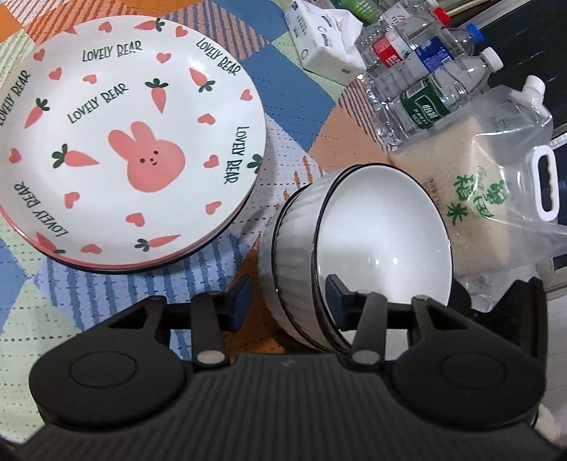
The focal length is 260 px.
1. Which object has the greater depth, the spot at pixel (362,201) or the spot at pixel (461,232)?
The spot at pixel (461,232).
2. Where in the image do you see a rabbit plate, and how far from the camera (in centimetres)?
(117,141), 14.4 centimetres
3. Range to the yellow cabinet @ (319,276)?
I don't see any yellow cabinet in this image.
